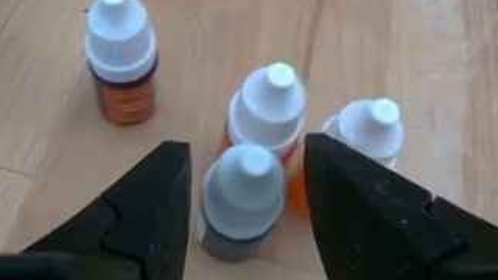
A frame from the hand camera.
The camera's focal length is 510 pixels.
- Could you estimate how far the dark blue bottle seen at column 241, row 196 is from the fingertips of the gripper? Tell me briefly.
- I'd put it at 1.3 cm.
